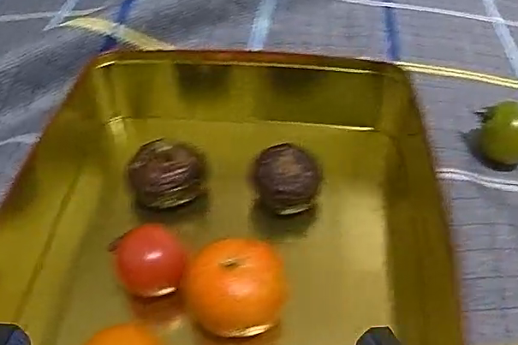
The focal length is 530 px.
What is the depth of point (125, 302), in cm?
23.0
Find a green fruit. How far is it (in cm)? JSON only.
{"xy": [508, 131], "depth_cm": 25.0}
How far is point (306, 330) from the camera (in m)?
0.211
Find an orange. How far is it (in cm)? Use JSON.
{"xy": [238, 287], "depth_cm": 19.3}
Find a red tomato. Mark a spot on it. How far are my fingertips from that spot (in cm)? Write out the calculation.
Where the fingertips would meet: pixel (188, 327), depth ≈ 13.1 cm
Red tomato: pixel (151, 259), depth ≈ 21.3 cm
Forward = object depth − fingertip depth = 21.3 − 13.1 = 8.2 cm
Right of the fingertips ≈ -1.5 cm
Down from the fingertips ≈ -0.7 cm
Distance = √(forward² + right² + down²) = √(8.2² + (-1.5)² + (-0.7)²) = 8.4 cm
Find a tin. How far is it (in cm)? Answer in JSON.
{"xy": [433, 212], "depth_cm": 20.1}
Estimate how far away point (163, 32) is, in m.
0.365
